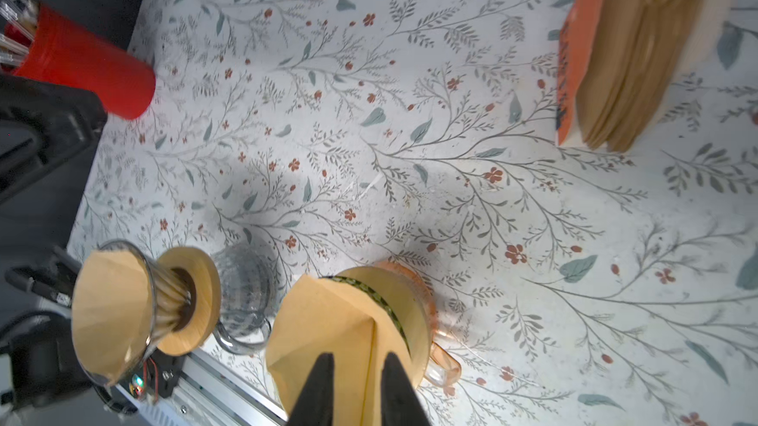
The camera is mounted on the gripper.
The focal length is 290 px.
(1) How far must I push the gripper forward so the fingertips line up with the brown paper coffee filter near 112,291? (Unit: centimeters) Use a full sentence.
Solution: The brown paper coffee filter near 112,291 lies ahead of the gripper tips, along the gripper axis, by 12cm.
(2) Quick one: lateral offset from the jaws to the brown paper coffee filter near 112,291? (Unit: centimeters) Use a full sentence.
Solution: The lateral shift required before the jaws line up with the brown paper coffee filter near 112,291 is 20cm left.
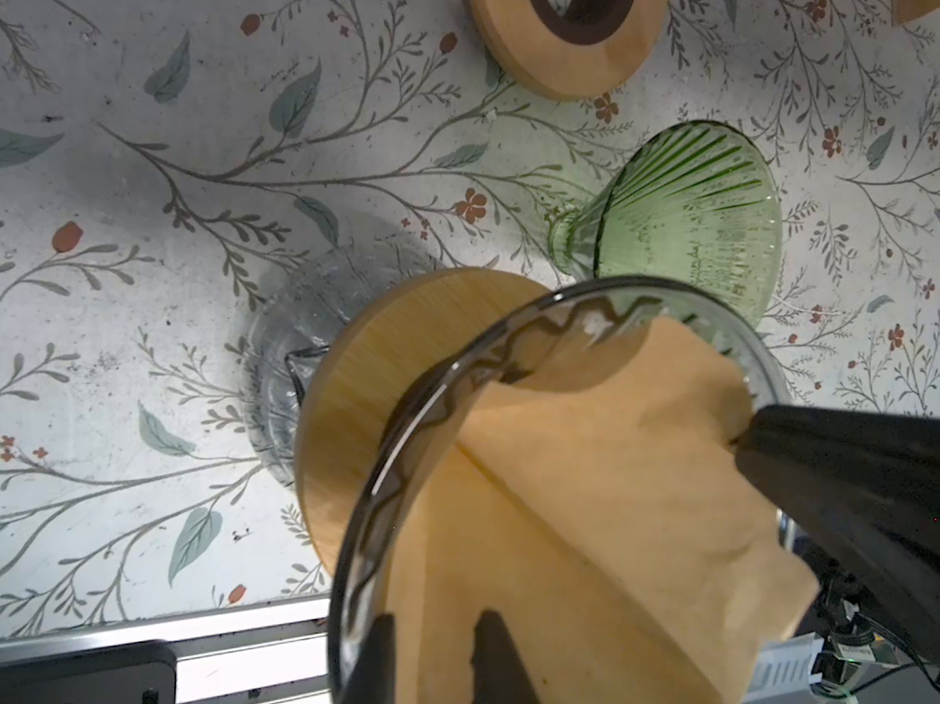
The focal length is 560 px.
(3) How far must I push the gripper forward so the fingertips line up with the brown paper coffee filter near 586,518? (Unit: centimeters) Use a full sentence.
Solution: The brown paper coffee filter near 586,518 lies ahead of the gripper tips, along the gripper axis, by 5cm.
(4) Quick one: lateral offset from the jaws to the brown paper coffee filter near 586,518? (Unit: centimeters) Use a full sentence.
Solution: The lateral shift required before the jaws line up with the brown paper coffee filter near 586,518 is 4cm right.
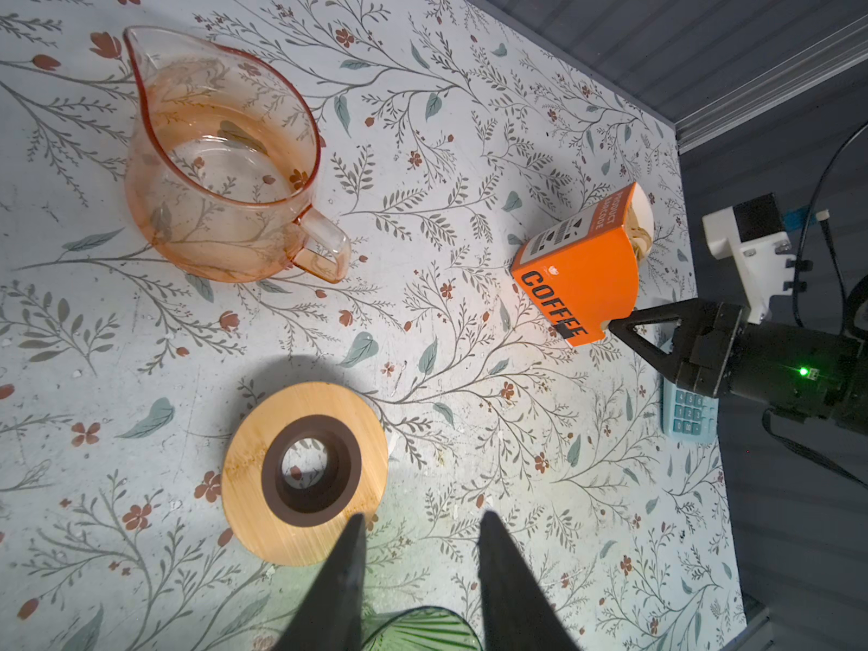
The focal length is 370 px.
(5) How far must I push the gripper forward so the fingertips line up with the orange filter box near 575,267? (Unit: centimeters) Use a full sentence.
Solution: The orange filter box lies ahead of the gripper tips, along the gripper axis, by 24cm.
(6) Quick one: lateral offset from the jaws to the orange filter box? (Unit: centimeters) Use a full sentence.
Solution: The lateral shift required before the jaws line up with the orange filter box is 14cm right.
